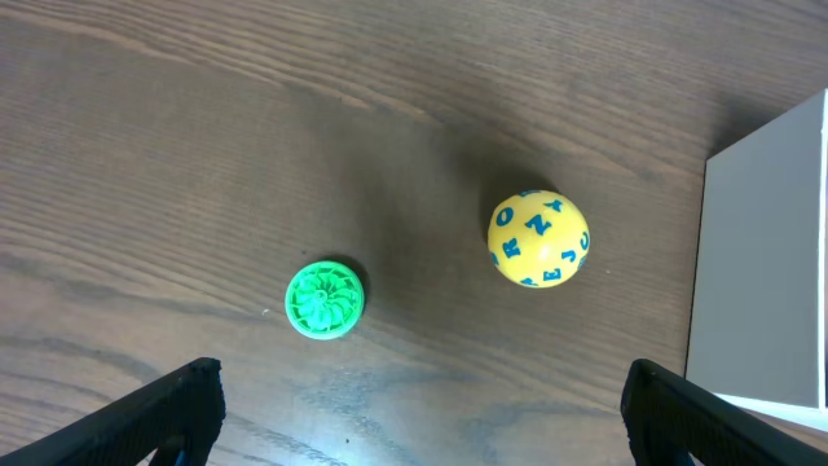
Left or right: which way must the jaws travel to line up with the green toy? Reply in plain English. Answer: The answer is left.
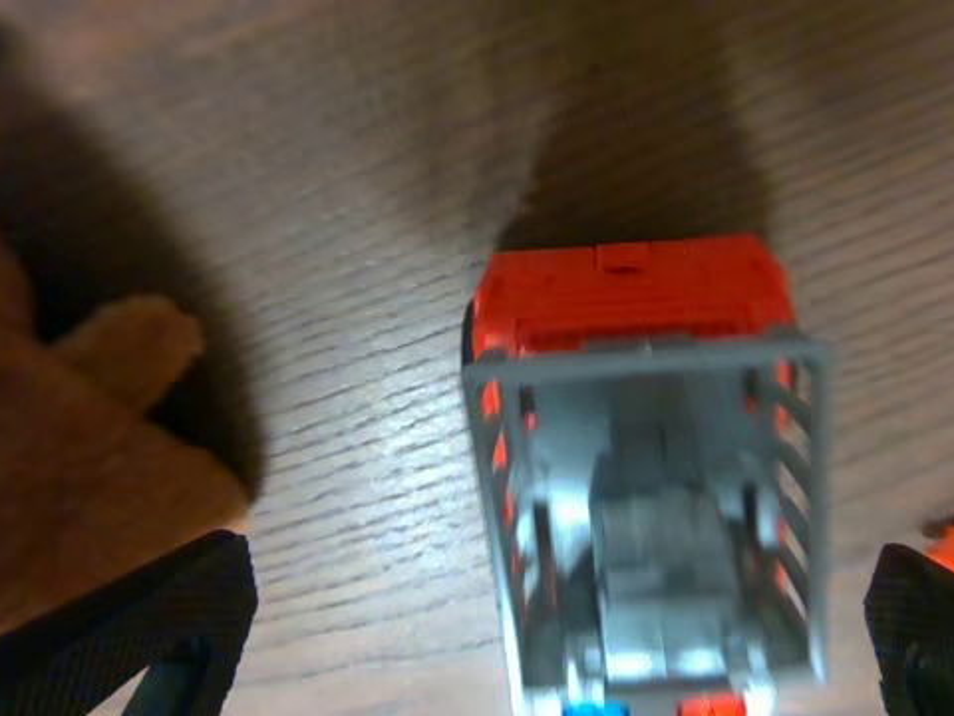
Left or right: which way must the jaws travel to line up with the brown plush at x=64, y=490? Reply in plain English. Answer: The answer is left.
